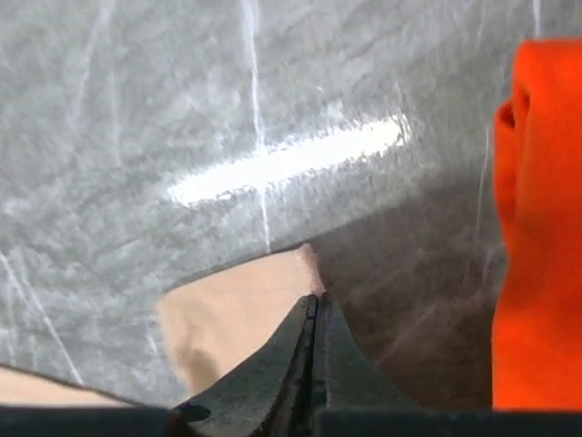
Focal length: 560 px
Input: What depth does the camera see the surface at column 133, row 336 at? No need to be exact.
Output: 0.31 m.
Input: How much distance lies between the surface at column 49, row 154 and the surface at column 490, row 80, point to point? No need to be exact.
Output: Somewhere around 0.22 m.
Input: Find out if the surface at column 477, row 276 is farther than 0.32 m from the camera
Return a boolean.
Output: false
Input: How far off is the surface at column 350, row 98 from whoever took this picture? No need to be exact.
Output: It's 0.22 m away.
Input: Is the separation between the surface at column 49, row 154 and the camera under 0.1 m? Return a boolean.
Output: false
Input: How far from the camera would you say the surface at column 117, row 320 is? No need to be exact.
Output: I'd say 0.31 m.
